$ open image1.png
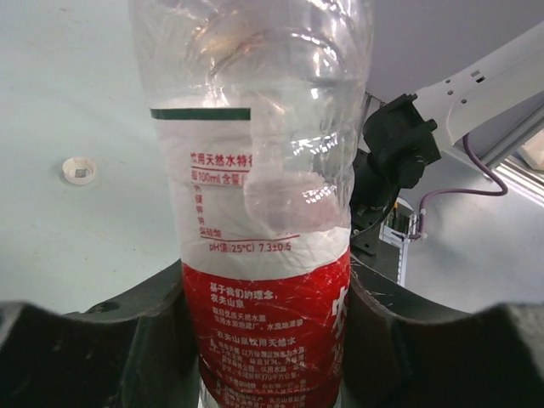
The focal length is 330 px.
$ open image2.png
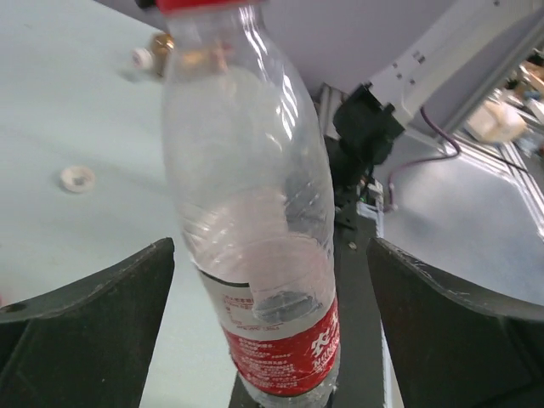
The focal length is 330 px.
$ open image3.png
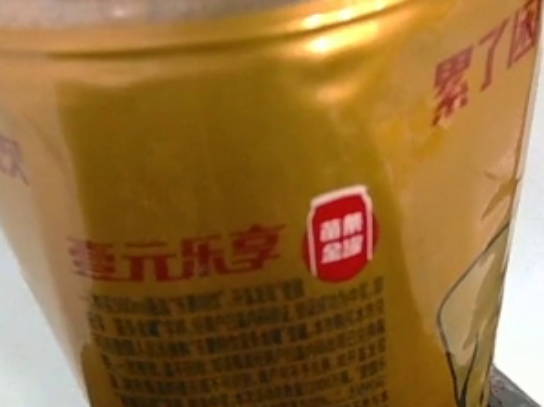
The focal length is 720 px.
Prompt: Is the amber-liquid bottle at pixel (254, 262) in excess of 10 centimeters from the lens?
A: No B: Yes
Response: A

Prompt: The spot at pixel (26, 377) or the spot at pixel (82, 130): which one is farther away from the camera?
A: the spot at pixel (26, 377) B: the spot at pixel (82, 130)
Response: A

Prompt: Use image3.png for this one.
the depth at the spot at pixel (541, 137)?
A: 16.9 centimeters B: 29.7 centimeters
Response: B

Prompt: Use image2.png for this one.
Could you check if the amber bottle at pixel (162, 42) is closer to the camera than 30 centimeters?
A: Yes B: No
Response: B

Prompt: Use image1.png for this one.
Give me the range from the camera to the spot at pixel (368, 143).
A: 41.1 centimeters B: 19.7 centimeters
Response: A

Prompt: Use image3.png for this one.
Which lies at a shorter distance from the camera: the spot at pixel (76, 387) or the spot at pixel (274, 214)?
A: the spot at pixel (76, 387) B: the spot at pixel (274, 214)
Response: B

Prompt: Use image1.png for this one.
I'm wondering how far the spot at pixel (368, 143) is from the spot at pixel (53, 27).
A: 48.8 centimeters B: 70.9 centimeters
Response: A

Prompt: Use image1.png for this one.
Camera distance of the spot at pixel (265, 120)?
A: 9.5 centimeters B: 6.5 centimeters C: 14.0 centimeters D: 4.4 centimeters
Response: B

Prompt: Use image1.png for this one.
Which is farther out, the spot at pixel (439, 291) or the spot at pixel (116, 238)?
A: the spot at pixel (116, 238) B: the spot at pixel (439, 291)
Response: B

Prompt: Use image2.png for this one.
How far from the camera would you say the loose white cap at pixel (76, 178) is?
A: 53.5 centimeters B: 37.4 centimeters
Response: B

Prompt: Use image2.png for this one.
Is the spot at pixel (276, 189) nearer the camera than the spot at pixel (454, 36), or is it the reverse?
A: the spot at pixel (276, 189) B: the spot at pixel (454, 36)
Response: A

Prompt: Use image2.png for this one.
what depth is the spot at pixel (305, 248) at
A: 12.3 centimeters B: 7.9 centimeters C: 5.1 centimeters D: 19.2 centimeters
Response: A

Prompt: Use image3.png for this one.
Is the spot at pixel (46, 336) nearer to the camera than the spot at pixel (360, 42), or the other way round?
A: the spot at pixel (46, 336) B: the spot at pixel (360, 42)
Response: B

